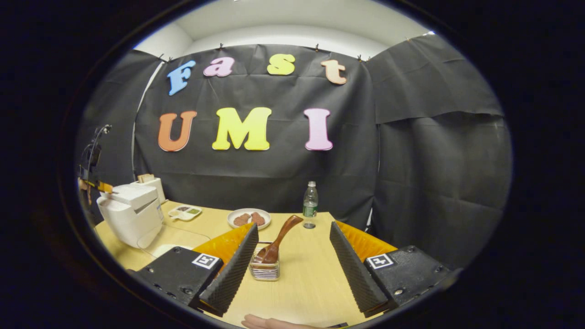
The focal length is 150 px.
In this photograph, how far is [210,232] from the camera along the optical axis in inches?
18.14

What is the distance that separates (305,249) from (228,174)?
620 millimetres

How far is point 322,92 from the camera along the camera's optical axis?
2.793 ft

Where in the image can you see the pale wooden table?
(306,283)

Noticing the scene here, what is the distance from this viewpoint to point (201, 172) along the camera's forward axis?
761 mm

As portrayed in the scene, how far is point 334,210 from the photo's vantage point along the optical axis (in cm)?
92.4

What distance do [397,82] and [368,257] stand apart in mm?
1080

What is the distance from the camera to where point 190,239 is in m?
0.37

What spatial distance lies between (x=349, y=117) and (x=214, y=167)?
92.7 centimetres

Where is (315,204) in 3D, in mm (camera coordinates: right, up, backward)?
(89, -176, -592)

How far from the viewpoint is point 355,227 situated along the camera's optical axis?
968 millimetres

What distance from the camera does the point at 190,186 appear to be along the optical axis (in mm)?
745

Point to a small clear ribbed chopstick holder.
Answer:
(264, 268)

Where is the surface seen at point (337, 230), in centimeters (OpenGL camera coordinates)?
(4.1, -6.7, -12.2)

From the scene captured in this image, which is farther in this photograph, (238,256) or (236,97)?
(236,97)

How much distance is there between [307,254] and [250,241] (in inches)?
14.75

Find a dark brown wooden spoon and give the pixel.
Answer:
(279, 240)

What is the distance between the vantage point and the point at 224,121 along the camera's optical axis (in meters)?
0.79

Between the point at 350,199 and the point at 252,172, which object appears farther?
the point at 350,199
